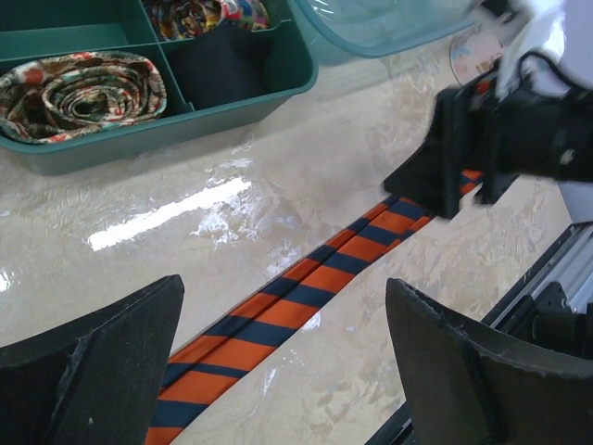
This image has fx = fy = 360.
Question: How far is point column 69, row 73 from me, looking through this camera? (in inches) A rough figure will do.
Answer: 9 in

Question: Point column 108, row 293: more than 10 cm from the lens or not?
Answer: yes

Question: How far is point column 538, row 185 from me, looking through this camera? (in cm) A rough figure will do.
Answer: 61 cm

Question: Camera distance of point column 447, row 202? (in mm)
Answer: 285 mm

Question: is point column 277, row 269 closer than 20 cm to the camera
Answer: no

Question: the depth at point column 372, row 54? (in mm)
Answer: 346 mm

